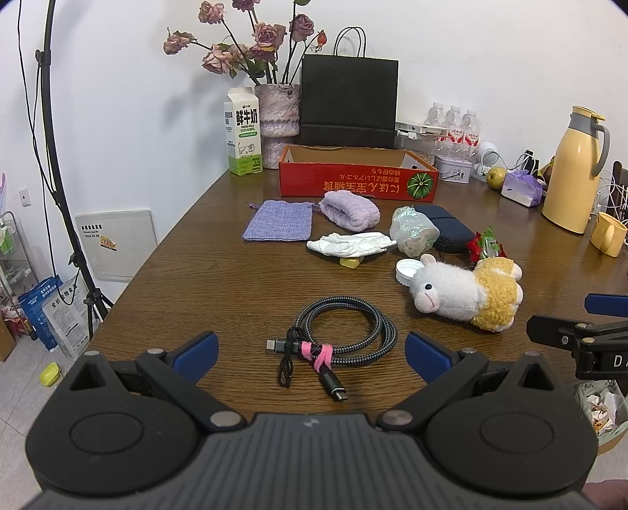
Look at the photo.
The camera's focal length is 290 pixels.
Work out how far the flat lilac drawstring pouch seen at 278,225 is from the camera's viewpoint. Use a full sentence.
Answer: From where the picture was taken, the flat lilac drawstring pouch seen at 278,225 is about 44.6 cm away.
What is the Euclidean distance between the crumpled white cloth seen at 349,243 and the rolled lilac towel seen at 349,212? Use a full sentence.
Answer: The actual distance between the crumpled white cloth seen at 349,243 and the rolled lilac towel seen at 349,212 is close to 9.0 cm.
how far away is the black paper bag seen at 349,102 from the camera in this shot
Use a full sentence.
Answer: The black paper bag seen at 349,102 appears at a camera distance of 67.4 cm.
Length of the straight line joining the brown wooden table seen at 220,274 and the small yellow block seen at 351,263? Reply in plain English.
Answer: Straight-line distance, the brown wooden table seen at 220,274 to the small yellow block seen at 351,263: 15.8 cm.
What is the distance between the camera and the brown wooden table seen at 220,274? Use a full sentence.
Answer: The brown wooden table seen at 220,274 lies at roughly 34.1 cm from the camera.
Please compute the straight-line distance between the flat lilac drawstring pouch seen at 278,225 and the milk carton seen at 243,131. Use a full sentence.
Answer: distance from the flat lilac drawstring pouch seen at 278,225 to the milk carton seen at 243,131 is roughly 36.6 cm
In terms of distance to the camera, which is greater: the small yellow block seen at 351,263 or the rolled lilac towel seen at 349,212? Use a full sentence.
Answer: Ranking the small yellow block seen at 351,263 and the rolled lilac towel seen at 349,212 by depth, the farther comes out as the rolled lilac towel.
